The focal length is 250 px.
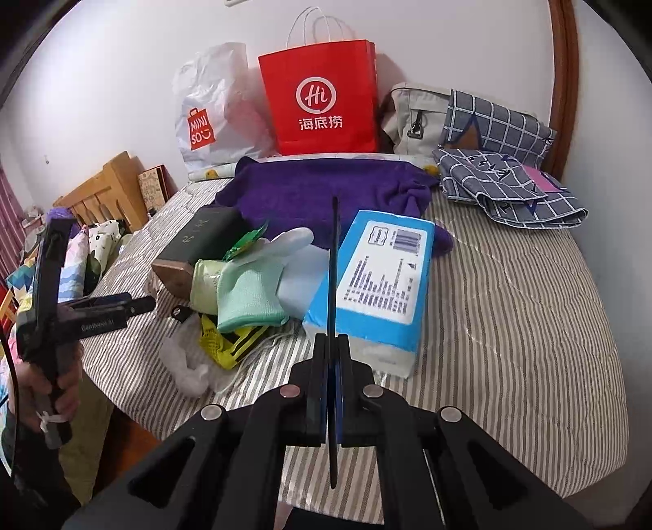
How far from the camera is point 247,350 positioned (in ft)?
0.762

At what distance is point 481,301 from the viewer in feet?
0.814

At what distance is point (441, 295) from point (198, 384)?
0.885 ft

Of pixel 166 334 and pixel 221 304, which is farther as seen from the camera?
pixel 166 334

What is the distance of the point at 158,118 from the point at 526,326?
1090 millimetres

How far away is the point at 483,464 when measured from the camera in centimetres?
4.4

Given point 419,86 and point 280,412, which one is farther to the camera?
point 419,86

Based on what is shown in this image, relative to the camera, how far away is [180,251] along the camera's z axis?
262 mm

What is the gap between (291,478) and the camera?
15.5 centimetres

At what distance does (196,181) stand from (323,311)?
585 mm

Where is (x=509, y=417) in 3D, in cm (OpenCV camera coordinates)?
(16.4, 12.9, 16.0)

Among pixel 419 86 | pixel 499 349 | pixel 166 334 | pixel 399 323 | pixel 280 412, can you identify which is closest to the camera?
pixel 280 412

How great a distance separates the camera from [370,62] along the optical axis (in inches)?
13.94

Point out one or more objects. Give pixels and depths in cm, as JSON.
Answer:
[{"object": "blue tissue pack", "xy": [379, 281], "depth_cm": 20.4}, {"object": "red paper bag", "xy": [321, 106], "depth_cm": 43.3}, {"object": "mint glove", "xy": [252, 293], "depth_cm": 21.1}, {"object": "beige backpack", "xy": [415, 113], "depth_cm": 41.3}, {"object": "white MINISO bag", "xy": [203, 118], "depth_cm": 43.4}]

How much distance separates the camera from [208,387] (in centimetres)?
21.5

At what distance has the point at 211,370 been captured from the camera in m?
0.228

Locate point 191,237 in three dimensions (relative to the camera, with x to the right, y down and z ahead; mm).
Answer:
(-176, -50, 279)

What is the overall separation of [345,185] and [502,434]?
430 millimetres
